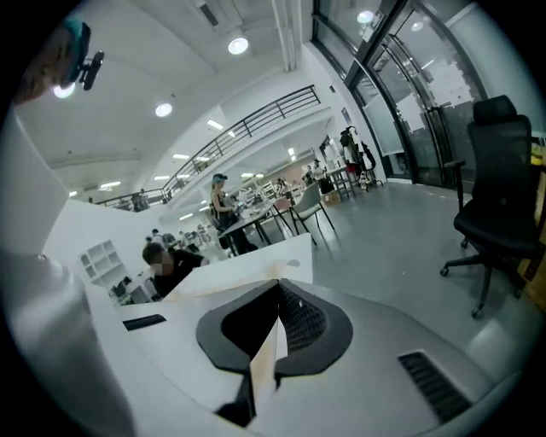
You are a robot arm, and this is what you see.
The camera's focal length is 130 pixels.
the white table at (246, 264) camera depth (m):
0.45
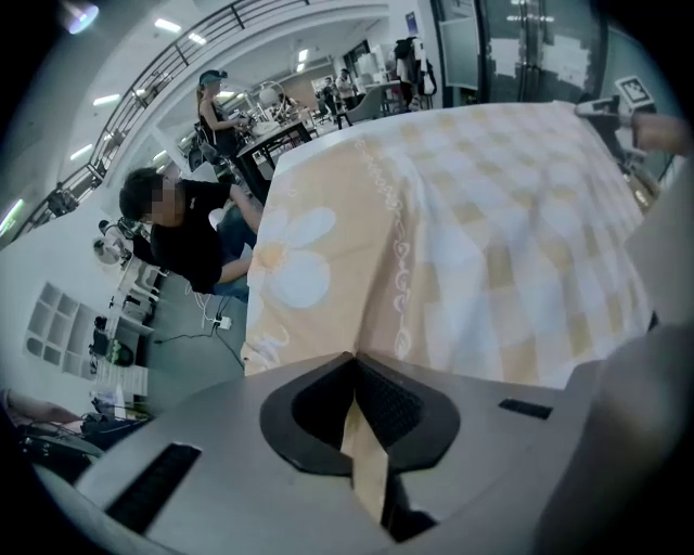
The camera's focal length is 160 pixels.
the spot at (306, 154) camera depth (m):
0.35
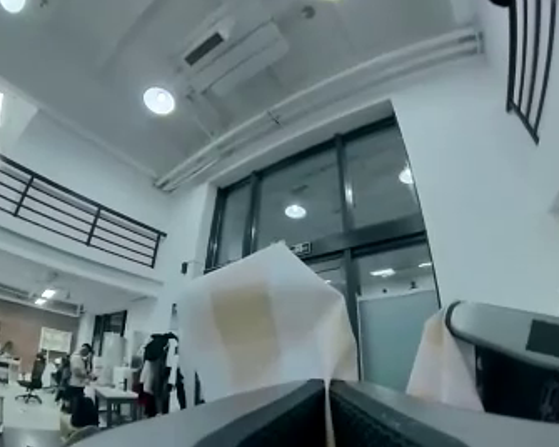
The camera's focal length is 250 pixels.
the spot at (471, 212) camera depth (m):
2.11
